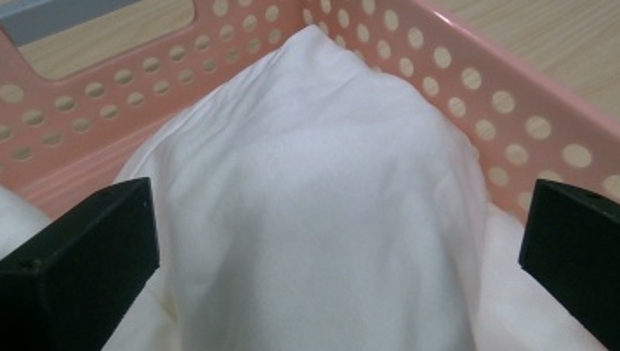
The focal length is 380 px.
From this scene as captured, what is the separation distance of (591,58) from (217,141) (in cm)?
26.4

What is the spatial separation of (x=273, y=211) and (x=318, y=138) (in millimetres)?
28

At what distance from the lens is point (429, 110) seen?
13.9 centimetres

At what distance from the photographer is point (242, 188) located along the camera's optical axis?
110 millimetres

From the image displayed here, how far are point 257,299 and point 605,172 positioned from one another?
4.59 inches

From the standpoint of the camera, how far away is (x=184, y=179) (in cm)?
12.2

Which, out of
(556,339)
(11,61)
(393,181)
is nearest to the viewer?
(393,181)

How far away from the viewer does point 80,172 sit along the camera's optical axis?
19.9 centimetres

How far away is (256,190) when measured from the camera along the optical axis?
10.8 cm

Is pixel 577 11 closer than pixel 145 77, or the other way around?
pixel 145 77

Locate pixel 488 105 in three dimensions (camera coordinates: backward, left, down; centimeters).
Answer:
(-14.5, -6.9, -2.7)

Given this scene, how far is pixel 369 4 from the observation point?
0.171m

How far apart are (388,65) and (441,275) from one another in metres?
0.110

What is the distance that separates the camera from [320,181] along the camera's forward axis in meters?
0.109

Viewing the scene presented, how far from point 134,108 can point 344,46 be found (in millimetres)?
119

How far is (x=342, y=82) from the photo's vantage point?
14.3cm

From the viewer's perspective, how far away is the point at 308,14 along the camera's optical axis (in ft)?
0.703

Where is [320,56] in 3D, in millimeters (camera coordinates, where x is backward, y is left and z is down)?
(-157, -4, -50)

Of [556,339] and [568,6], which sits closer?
[556,339]

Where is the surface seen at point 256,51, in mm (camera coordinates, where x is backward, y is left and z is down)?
(-228, 33, -76)

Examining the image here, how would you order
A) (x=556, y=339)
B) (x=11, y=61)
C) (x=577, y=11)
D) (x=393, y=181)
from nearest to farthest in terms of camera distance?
1. (x=393, y=181)
2. (x=556, y=339)
3. (x=11, y=61)
4. (x=577, y=11)

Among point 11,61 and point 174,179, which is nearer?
point 174,179

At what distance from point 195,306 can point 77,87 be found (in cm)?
13.2
